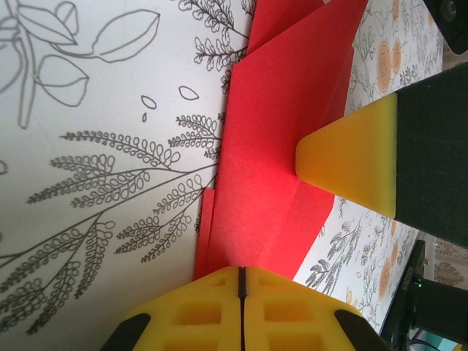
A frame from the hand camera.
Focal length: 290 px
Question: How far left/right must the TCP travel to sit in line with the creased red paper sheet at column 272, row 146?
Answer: 0.4 in right

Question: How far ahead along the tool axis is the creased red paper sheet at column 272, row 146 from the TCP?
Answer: around 1.0 in

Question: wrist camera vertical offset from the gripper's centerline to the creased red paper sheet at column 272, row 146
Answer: 1.5 in up

